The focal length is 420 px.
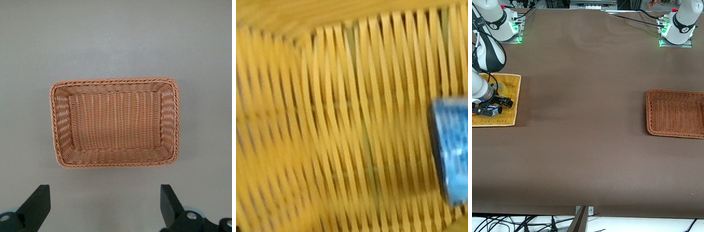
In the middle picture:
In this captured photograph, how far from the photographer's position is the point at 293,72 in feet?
0.660

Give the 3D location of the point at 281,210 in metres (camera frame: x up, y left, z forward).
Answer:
(-0.043, 0.032, 0.199)

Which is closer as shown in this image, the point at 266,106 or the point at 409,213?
the point at 266,106

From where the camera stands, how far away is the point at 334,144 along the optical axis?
213 mm

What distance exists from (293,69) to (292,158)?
4.2 centimetres

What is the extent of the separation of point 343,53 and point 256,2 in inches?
2.13

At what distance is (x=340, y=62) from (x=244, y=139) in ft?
0.184

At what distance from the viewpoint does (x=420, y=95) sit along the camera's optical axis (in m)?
0.200

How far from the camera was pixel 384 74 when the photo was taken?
199 mm

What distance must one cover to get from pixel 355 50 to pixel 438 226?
102mm

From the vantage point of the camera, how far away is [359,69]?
19.9 cm

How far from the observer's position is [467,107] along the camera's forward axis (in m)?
0.168

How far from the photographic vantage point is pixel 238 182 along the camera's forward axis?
177mm

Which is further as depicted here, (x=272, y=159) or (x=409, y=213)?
(x=409, y=213)

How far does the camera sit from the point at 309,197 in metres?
0.216

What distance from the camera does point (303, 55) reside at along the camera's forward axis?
7.91 inches

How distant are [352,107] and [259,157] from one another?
0.164 feet

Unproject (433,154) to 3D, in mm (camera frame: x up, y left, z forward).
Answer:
(-16, -35, 177)

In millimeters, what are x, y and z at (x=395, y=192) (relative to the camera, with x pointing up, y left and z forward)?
(-39, -23, 218)
